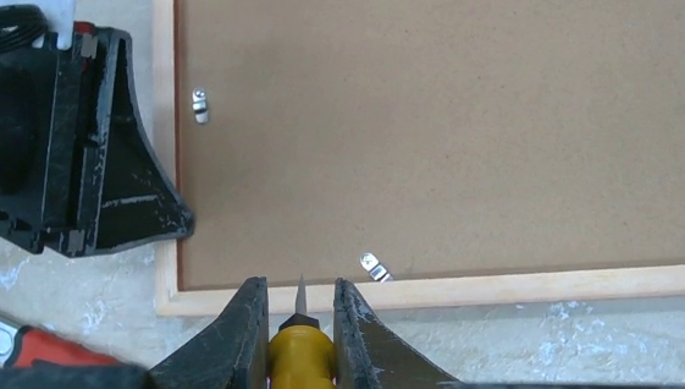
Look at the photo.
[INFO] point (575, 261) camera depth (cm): 27.3
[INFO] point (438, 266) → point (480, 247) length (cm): 2.3
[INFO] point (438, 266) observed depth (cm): 28.2
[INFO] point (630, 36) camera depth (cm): 28.6
